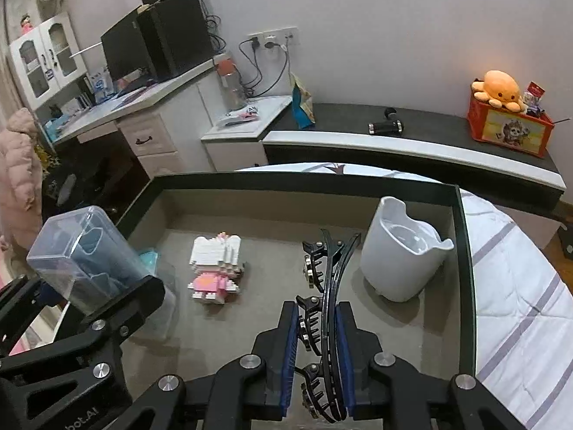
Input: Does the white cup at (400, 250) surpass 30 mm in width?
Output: yes
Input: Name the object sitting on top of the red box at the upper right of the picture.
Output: It is an orange plush toy with a round head.
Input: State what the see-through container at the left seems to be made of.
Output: It seems to be made of clear plastic.
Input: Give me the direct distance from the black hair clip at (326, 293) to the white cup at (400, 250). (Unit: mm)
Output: 56
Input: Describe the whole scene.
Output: Black robot grippers reach over an open box with a dark rim, which holds a few small items and rests on a striped white cloth. One gripper holds a clear container at the left, and another holds something black in the middle. Behind them is a room with a desk, a monitor, drawers and a long low surface along the wall.
